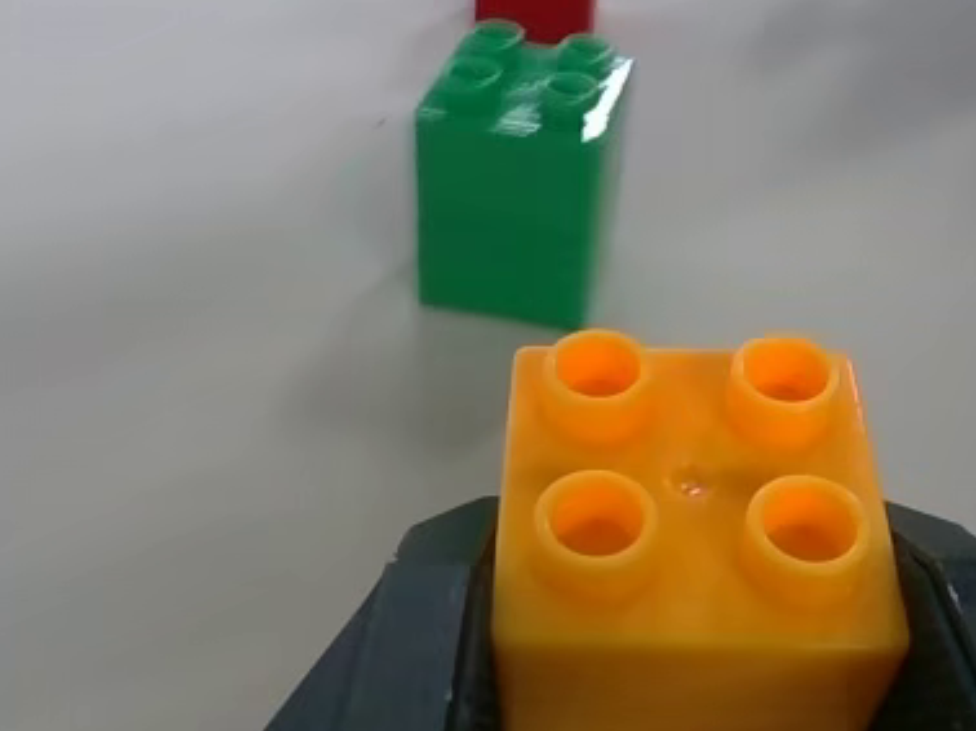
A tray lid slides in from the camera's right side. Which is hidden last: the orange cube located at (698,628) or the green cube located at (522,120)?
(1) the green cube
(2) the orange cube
1
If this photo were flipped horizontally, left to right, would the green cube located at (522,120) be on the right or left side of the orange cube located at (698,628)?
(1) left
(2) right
2
